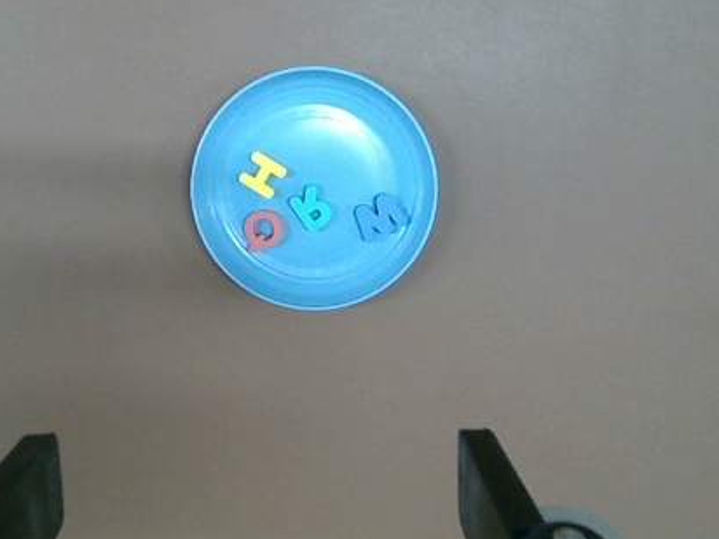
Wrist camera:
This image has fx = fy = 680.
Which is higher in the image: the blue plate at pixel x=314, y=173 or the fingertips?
the blue plate at pixel x=314, y=173
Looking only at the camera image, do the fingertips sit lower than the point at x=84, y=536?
no
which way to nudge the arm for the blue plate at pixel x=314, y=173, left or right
right
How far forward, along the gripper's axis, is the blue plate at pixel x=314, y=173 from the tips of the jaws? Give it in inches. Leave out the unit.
15.8
